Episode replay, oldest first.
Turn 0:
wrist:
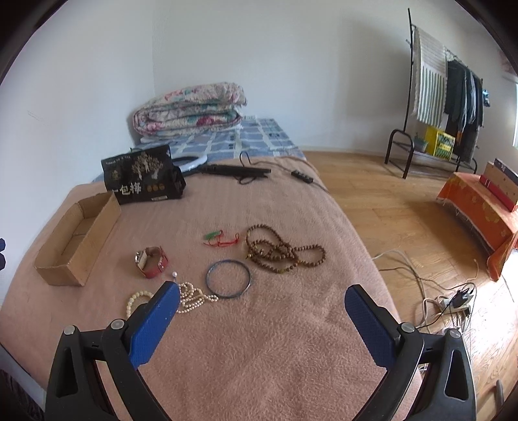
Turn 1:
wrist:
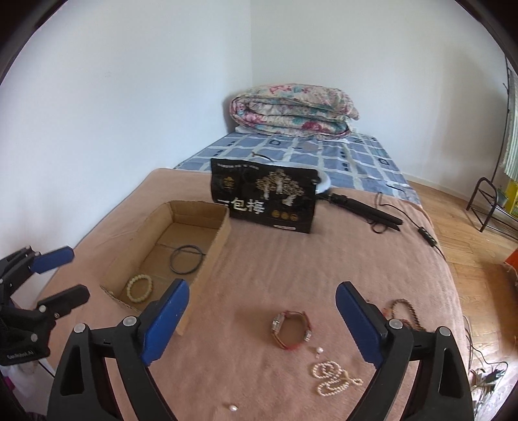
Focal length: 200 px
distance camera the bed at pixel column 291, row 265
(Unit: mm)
363 mm.
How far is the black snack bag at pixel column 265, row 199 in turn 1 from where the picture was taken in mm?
422 mm.
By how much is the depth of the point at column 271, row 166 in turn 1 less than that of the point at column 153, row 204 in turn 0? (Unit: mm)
96 mm.
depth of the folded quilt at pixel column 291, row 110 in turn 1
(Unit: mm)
997 mm.
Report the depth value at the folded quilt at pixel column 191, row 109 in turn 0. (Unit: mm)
1035 mm.
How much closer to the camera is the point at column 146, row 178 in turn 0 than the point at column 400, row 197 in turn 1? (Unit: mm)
122 mm.
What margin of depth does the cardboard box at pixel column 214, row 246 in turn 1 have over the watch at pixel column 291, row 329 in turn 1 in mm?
63 mm.
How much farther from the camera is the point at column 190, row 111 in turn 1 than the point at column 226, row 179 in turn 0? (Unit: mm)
230 mm.
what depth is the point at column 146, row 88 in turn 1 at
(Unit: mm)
508 mm.
